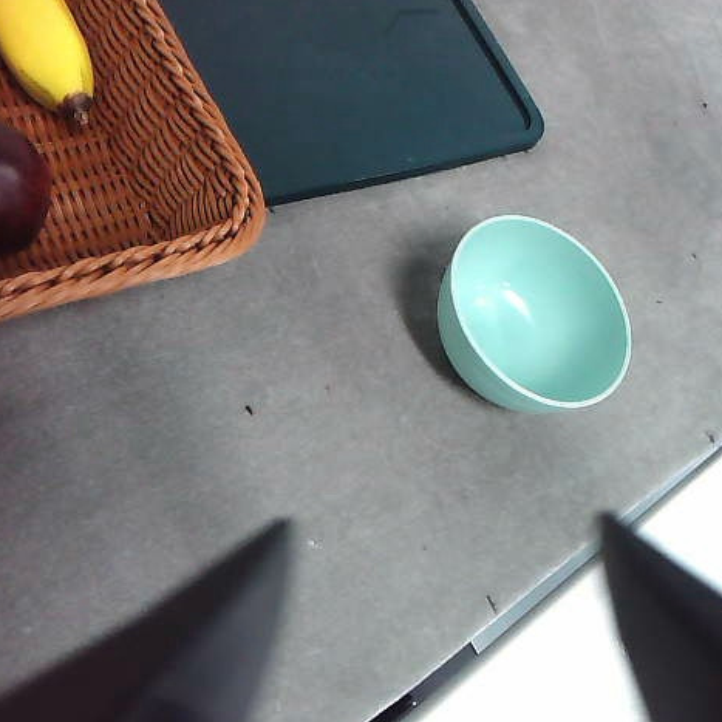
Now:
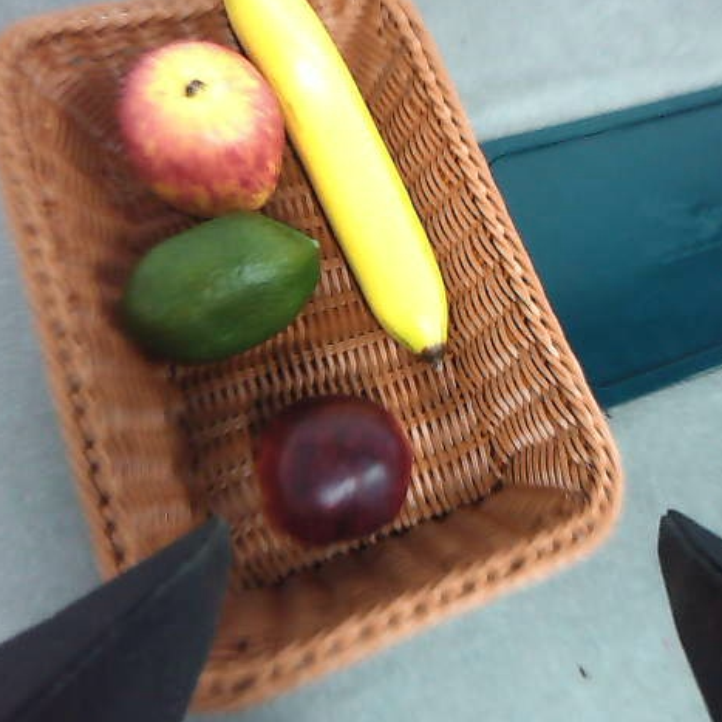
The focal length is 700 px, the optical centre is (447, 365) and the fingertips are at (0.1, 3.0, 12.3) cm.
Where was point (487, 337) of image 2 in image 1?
[138, 106]
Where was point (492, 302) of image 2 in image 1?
[139, 69]
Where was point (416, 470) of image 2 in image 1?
[67, 229]
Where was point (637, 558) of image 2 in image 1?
[301, 322]
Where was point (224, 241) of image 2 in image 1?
out of view
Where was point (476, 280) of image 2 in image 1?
[124, 53]
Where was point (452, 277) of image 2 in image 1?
[101, 58]
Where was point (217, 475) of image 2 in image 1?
out of view
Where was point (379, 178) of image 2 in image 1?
out of view
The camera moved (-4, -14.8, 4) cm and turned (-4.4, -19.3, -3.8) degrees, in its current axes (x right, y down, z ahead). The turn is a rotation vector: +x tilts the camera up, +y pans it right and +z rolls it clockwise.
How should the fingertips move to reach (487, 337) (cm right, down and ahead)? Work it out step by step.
Match in image 1: (138, 106)
Lens distortion: small
With the camera's turn undone = (138, 106) rotated by (4.4, 19.3, 3.8) degrees = (405, 55)
Disparity in y = 55 - 337 = -282 px
Pixels from centre = 55 - 365 = -310 px
Depth = (focal length * move down - pixels from centre * move ahead) / disparity = (700 * (-14.8) - (-310) * 4) / (-282) = (-10360 - (-1240)) / (-282) = -9120 / (-282) = 32.3 cm
Right of the camera = (x - centre x) * depth / focal length = (487 - 447) * 32.3 / 700 = 1.8 cm
Down from the camera = (y - centre y) * depth / focal length = (337 - 365) * 32.3 / 700 = -1.3 cm
Offset = (right, down, depth) - fingertips = (1.8, -1.3, 32.3) - (0.1, 3.0, 12.3) = (1.7, -4.3, 20.0) cm
Is that point where the fingertips would close? no
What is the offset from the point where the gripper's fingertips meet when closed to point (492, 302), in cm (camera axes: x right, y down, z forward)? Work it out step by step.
Match in image 1: (139, 69)
Lens distortion: small
With the camera's turn undone = (139, 69) rotated by (4.4, 19.3, 3.8) degrees = (407, 18)
Disparity in y = 18 - 302 = -284 px
Pixels from centre = 18 - 365 = -347 px
Depth = (focal length * move down - pixels from centre * move ahead) / disparity = (700 * (-14.8) - (-347) * 4) / (-284) = (-10360 - (-1388)) / (-284) = -8972 / (-284) = 31.6 cm
Right of the camera = (x - centre x) * depth / focal length = (492 - 447) * 31.6 / 700 = 2.0 cm
Down from the camera = (y - centre y) * depth / focal length = (302 - 365) * 31.6 / 700 = -2.8 cm
Offset = (right, down, depth) - fingertips = (2.0, -2.8, 31.6) - (0.1, 3.0, 12.3) = (1.9, -5.8, 19.3) cm
Is that point where the fingertips would close? no
